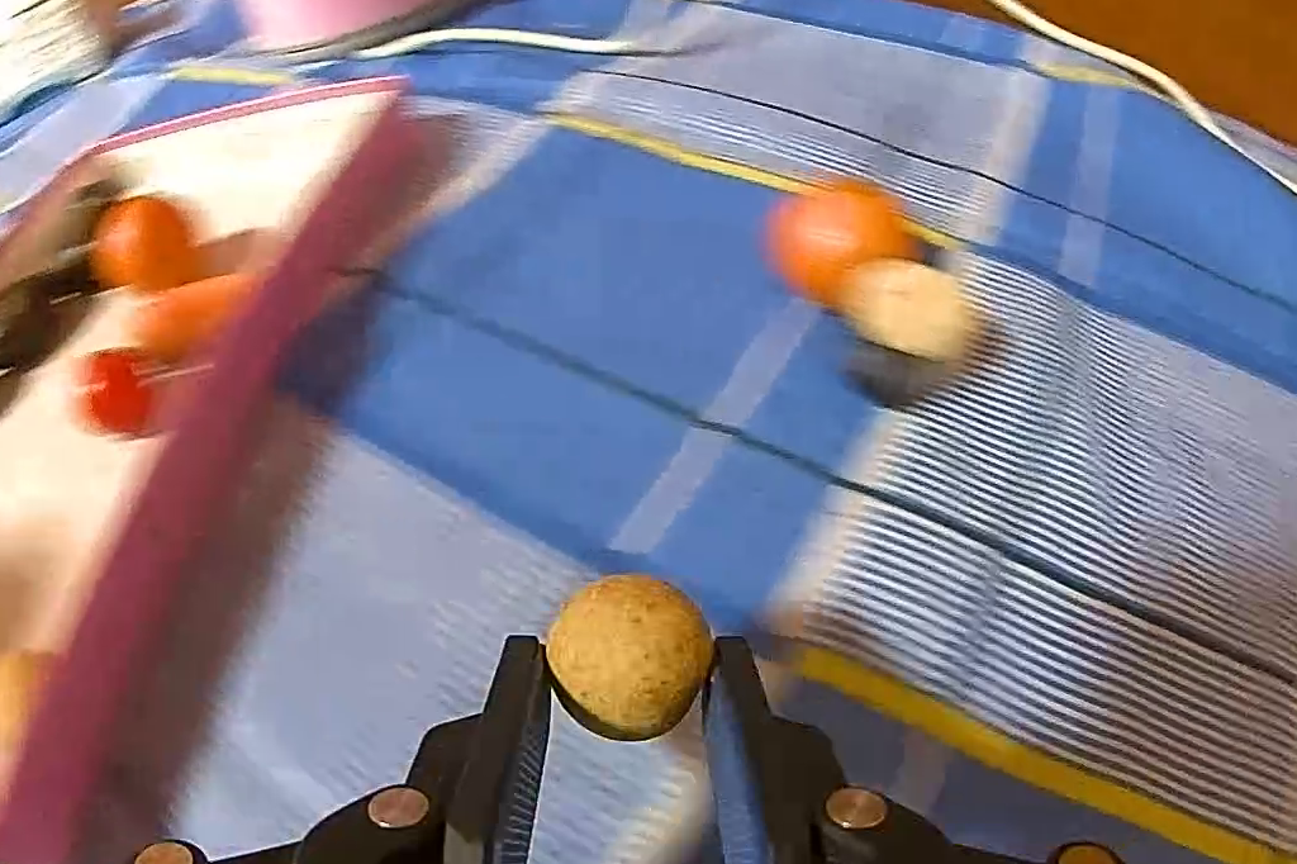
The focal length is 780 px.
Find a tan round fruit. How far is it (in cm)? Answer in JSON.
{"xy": [630, 644], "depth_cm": 11.0}
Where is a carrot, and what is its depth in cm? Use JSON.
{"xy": [180, 318], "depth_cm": 20.8}
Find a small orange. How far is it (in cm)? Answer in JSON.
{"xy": [834, 227], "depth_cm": 19.5}
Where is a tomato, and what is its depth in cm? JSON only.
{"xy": [117, 398], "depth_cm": 18.6}
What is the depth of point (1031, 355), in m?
0.20
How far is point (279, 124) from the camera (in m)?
0.29
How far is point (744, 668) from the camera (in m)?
0.11
